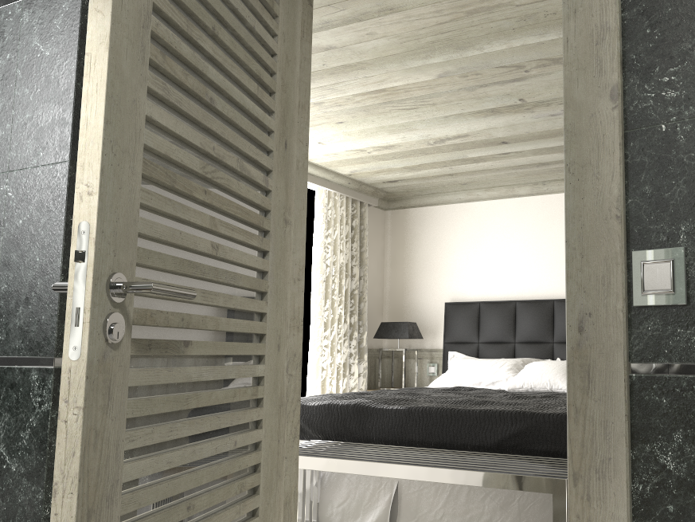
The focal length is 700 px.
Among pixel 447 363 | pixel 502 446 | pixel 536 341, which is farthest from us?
pixel 447 363

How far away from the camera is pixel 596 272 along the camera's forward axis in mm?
1582

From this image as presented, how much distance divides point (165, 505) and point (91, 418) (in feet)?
1.32

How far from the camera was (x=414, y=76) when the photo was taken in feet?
14.1

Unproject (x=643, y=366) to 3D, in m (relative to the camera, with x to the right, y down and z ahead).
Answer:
(0.67, 0.24, 1.49)

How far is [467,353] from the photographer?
6.92 meters

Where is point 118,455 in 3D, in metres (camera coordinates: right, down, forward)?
(-0.46, 0.40, 1.52)

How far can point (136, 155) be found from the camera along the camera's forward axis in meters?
1.60

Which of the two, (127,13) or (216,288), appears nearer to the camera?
(127,13)

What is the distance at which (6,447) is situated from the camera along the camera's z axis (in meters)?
2.13

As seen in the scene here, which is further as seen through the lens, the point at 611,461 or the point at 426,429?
the point at 426,429

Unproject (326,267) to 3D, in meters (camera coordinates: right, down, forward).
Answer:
(-0.19, 0.06, 6.84)

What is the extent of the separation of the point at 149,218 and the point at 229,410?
0.65 m

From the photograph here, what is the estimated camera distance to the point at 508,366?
6.20 metres

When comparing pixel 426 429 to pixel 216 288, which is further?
pixel 426 429

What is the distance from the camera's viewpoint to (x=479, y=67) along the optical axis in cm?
409

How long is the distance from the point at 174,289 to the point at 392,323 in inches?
224

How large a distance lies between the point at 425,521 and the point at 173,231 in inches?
110

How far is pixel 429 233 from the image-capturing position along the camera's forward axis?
7.54 m

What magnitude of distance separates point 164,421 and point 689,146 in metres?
1.37

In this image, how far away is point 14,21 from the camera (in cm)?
238

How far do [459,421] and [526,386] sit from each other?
1887mm

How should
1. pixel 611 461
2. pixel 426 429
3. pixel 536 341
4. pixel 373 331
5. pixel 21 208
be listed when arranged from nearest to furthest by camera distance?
pixel 611 461 → pixel 21 208 → pixel 426 429 → pixel 536 341 → pixel 373 331
